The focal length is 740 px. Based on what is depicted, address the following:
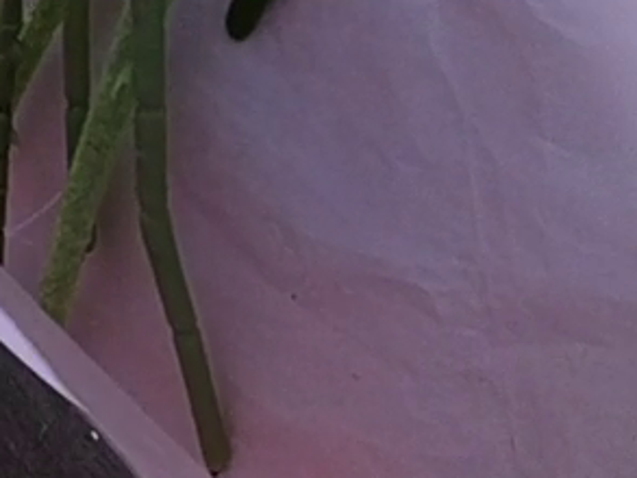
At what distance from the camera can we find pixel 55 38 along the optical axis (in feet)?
0.49

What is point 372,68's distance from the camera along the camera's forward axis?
0.11 m

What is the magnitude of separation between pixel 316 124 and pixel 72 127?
0.204 feet

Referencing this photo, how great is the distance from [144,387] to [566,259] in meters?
0.09

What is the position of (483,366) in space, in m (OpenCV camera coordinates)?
(0.025, 0.019, 0.108)

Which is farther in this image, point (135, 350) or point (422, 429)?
point (135, 350)

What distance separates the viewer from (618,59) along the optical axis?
8.8 centimetres

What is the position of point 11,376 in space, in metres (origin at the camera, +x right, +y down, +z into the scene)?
(-0.079, 0.036, 0.177)

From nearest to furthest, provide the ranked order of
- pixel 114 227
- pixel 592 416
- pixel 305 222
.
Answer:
pixel 592 416
pixel 305 222
pixel 114 227

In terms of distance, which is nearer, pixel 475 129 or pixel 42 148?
pixel 475 129

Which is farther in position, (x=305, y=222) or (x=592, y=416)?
(x=305, y=222)

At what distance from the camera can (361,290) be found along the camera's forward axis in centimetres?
11.8

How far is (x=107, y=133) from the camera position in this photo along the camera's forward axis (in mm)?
139

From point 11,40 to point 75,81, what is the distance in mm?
21

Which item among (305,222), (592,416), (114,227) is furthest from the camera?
(114,227)

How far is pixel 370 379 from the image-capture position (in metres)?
0.12

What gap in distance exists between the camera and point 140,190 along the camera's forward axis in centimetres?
14.0

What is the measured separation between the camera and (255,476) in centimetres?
13.6

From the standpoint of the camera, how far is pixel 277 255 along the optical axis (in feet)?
0.41

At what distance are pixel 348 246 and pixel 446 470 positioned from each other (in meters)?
0.04

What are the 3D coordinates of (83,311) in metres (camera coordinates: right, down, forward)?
(-0.052, 0.016, 0.157)

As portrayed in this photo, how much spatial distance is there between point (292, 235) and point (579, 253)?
48 millimetres

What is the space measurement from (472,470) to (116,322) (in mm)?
81
